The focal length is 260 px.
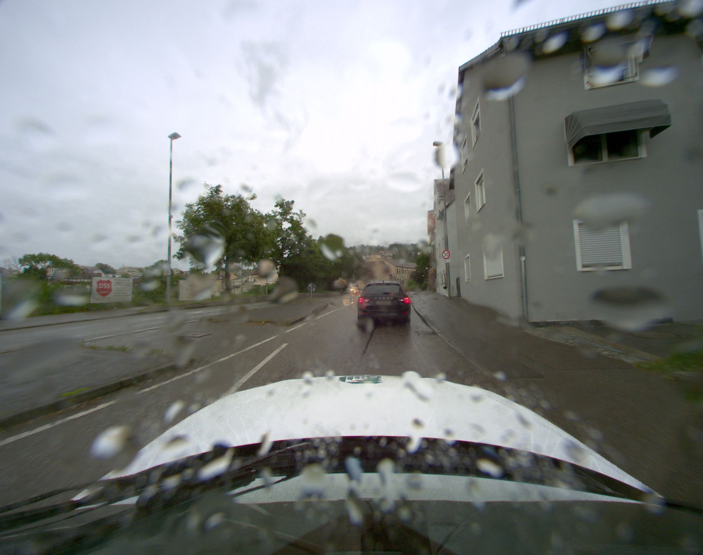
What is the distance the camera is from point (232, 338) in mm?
6490

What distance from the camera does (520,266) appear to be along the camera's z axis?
7.06 m

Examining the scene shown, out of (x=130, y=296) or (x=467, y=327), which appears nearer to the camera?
(x=467, y=327)

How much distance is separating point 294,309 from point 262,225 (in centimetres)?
1261

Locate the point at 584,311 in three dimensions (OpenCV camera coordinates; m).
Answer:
(5.83, 0.90, 6.72)

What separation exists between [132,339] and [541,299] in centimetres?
1056

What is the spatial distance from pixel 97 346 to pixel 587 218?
11848mm

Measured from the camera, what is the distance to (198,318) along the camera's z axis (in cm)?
1047

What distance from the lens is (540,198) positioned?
7.07m

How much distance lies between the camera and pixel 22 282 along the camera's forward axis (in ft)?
49.4

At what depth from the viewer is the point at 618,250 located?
666cm

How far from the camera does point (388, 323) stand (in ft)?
26.0

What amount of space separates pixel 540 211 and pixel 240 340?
8.45 metres

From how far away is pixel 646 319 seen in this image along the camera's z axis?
20.6 ft

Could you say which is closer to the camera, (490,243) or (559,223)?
(559,223)

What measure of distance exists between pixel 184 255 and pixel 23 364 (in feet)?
50.6

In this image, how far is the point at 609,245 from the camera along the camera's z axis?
22.1 ft

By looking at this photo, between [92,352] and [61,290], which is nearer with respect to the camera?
[92,352]

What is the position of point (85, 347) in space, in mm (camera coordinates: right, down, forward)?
(-5481, 1433, 5330)

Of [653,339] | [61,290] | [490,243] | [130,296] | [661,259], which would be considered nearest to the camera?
[653,339]

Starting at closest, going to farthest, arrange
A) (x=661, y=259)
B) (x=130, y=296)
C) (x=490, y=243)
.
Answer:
(x=661, y=259), (x=490, y=243), (x=130, y=296)

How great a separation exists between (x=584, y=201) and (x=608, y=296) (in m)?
2.49

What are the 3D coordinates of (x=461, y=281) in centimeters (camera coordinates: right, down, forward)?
(626, 30, 1565)
